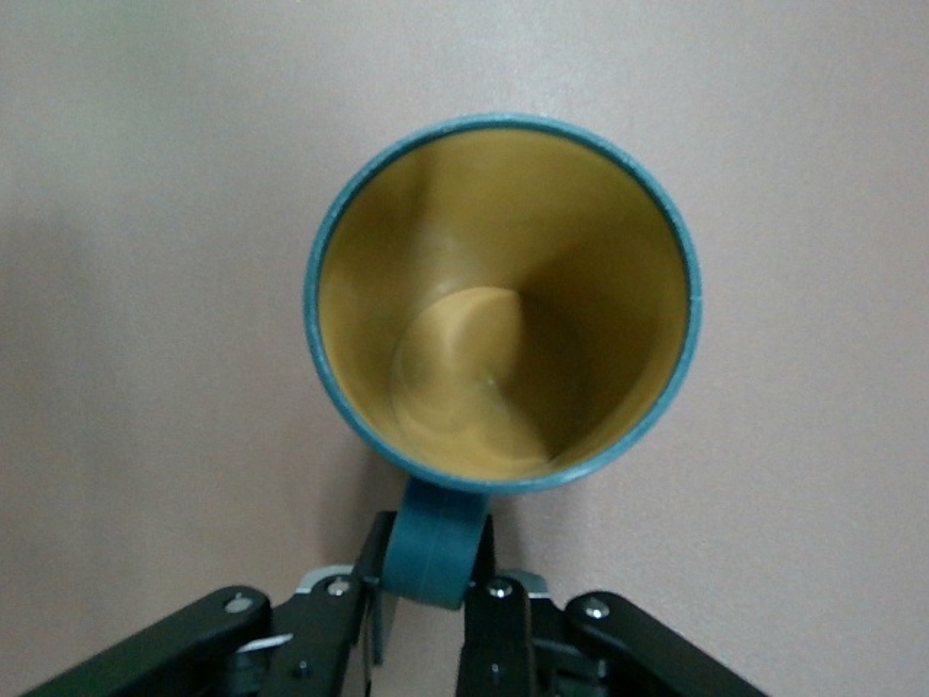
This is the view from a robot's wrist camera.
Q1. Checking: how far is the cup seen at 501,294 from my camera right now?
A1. 0.207 m

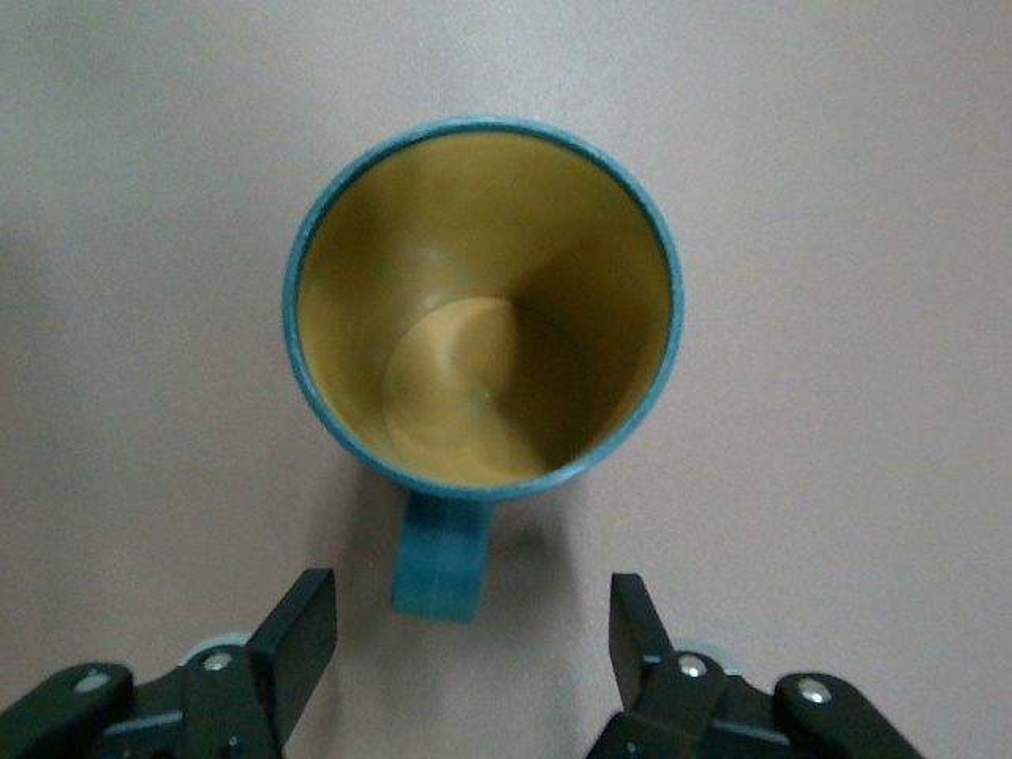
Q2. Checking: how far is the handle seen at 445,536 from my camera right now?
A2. 0.125 m

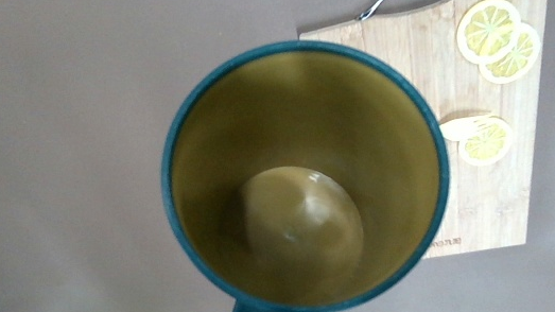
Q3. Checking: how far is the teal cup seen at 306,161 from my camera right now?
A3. 0.204 m

